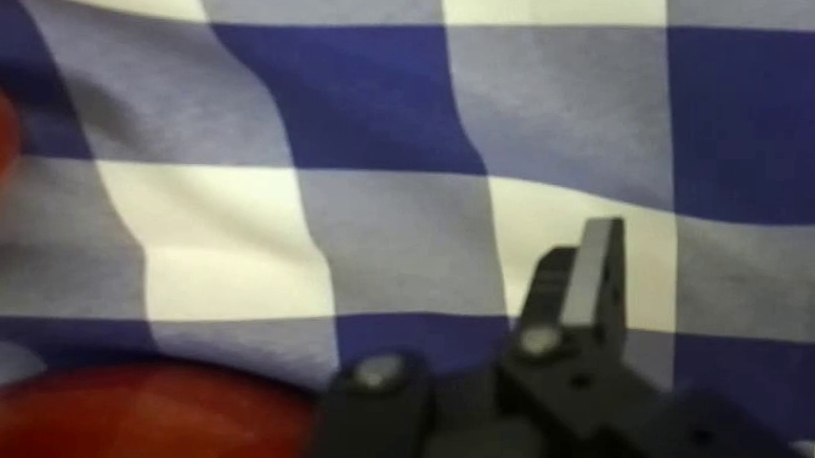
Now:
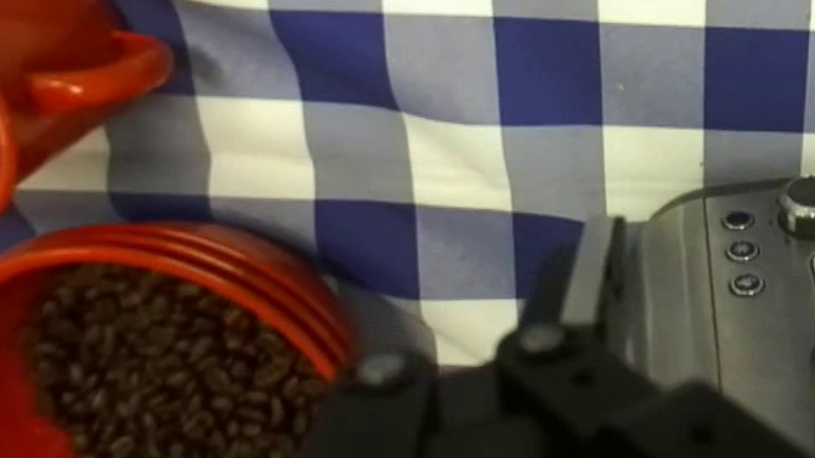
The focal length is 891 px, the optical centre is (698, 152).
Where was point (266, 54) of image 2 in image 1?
[220, 87]
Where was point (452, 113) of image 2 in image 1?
[586, 187]
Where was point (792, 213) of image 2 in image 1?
out of view
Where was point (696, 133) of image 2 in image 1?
out of view
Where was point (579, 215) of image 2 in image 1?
[788, 338]
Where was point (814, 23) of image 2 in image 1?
out of view
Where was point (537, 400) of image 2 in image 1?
on the gripper
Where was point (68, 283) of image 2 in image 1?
out of view
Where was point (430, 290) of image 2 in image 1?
hidden
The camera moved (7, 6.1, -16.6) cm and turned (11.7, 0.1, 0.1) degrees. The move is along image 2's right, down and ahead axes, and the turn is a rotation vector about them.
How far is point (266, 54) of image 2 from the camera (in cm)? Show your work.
Same point in image 1: (220, 87)
Lens distortion: small
Corrected for the turn = (220, 87) rotated by (-11.7, -0.1, -0.1) degrees = (215, 271)
Parallax in y = 271 − 54 = 217 px
Pixels from centre = 271 − 152 = 119 px
Depth = (focal length × move down − pixels from centre × move ahead) ÷ parallax = (891 × 6.1 − 119 × (-16.6)) ÷ 217 = (5435.1 − (-1975.4)) ÷ 217 = 7410.5 ÷ 217 = 34.1 cm
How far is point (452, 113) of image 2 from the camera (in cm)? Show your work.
Same point in image 1: (586, 187)
Lens distortion: small
Corrected for the turn = (586, 187) rotated by (-11.7, -0.1, -0.1) degrees = (581, 374)
Parallax in y = 374 − 113 = 261 px
Pixels from centre = 374 − 152 = 222 px
Depth = (focal length × move down − pixels from centre × move ahead) ÷ parallax = (891 × 6.1 − 222 × (-16.6)) ÷ 261 = (5435.1 − (-3685.2)) ÷ 261 = 9120.3 ÷ 261 = 34.9 cm
